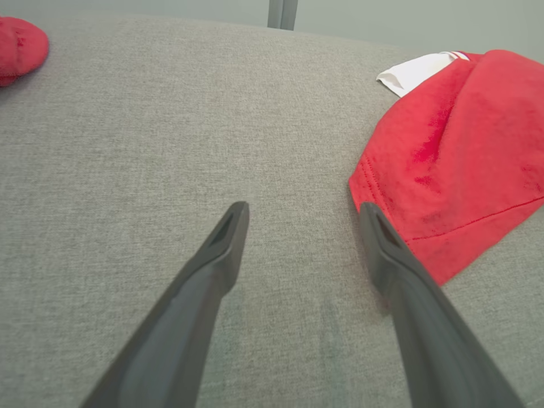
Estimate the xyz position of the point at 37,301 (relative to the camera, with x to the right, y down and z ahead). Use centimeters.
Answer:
(-10.7, 4.4, 13.2)

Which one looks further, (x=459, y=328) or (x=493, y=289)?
(x=493, y=289)

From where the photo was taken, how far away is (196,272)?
0.07 meters

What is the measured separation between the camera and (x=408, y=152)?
7.06 inches

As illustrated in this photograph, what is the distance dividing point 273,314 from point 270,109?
161mm

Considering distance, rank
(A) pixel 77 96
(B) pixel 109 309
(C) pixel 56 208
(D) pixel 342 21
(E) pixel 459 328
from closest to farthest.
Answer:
(E) pixel 459 328
(B) pixel 109 309
(C) pixel 56 208
(A) pixel 77 96
(D) pixel 342 21

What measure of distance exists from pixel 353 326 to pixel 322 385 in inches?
1.25

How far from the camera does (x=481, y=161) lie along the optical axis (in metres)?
0.19

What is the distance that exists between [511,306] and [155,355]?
20.5 centimetres

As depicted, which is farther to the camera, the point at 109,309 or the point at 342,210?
the point at 342,210

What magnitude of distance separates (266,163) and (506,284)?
0.18 m

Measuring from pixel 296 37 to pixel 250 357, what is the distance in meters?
0.37

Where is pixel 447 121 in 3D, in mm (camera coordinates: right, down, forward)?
(132, -62, 194)

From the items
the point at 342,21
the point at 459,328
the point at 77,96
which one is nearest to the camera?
the point at 459,328

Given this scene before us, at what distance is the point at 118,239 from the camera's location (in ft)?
0.50

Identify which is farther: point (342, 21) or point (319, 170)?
point (342, 21)

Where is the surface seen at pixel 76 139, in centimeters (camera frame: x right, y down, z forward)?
(-12.7, -4.2, 18.6)

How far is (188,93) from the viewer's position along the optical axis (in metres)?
0.23

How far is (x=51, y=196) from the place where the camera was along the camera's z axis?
16.0 cm

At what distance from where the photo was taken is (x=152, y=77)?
23.9cm

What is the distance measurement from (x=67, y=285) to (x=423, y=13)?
3.008ft

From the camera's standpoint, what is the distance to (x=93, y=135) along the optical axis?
7.48 inches

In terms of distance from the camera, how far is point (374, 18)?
26.74 inches
